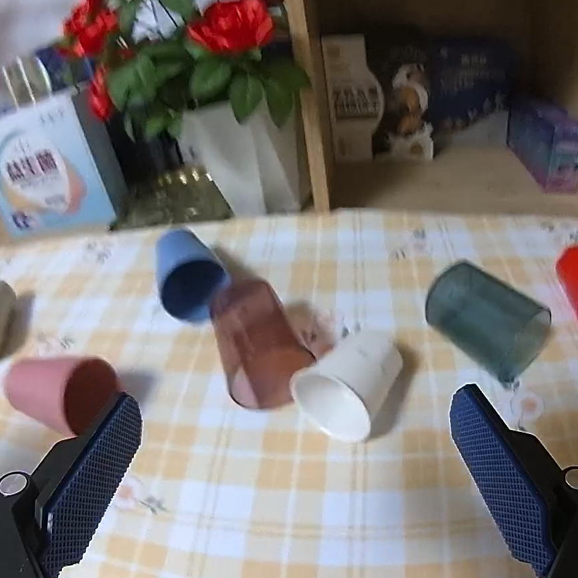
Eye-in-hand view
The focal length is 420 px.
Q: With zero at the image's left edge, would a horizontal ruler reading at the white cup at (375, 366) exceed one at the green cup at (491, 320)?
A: no
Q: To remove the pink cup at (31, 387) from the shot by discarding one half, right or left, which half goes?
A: left
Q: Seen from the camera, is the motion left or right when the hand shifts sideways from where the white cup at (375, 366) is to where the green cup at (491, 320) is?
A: right
